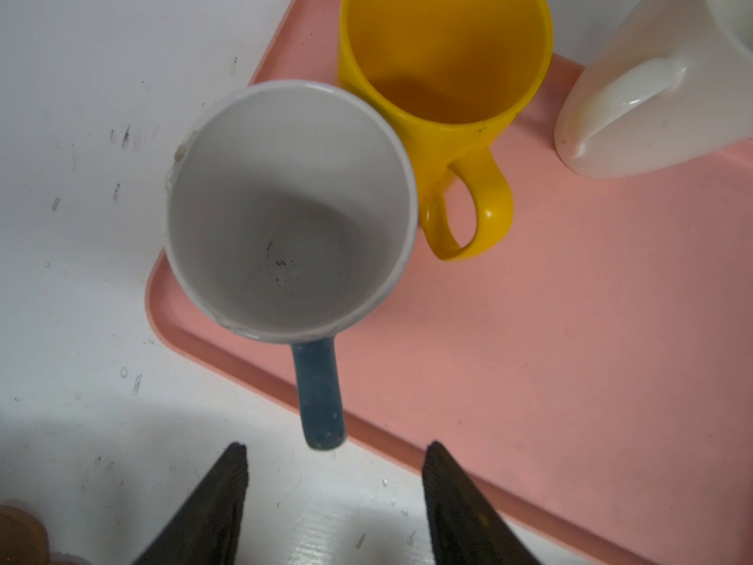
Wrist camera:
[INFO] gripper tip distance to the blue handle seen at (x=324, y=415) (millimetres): 14
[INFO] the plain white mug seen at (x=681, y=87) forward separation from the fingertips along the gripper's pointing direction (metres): 0.089
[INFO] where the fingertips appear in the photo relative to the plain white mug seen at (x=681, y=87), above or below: below
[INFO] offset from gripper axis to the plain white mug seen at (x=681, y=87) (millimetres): right: 149 and up: 94
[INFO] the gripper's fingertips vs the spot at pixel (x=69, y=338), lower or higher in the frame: lower
